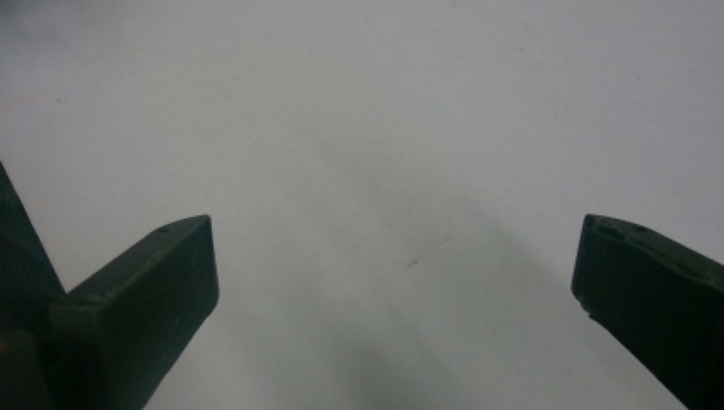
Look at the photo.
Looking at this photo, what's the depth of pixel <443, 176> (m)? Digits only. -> 0.184
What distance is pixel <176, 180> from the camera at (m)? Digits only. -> 0.186
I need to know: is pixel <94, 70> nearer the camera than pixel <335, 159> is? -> no
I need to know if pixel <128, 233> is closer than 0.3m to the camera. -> yes
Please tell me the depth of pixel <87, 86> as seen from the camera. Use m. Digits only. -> 0.222
